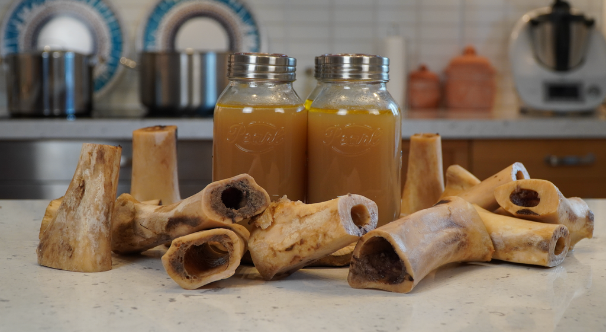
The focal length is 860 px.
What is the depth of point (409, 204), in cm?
112.7
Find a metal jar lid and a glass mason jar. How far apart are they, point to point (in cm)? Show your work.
Metal jar lid: pixel (354, 67), depth ≈ 97.5 cm
Glass mason jar: pixel (355, 134), depth ≈ 99.2 cm
Offset across the image ≈ 7.5 cm
Depth offset = 99.2 - 97.5 = 1.7 cm
Total distance = sqrt(offset across the image^2 + depth offset^2) = sqrt(7.5^2 + 1.7^2) = 7.7 cm
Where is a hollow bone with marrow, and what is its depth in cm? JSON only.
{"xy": [185, 214], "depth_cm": 87.4}
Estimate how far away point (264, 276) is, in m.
0.893
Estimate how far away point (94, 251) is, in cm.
90.9
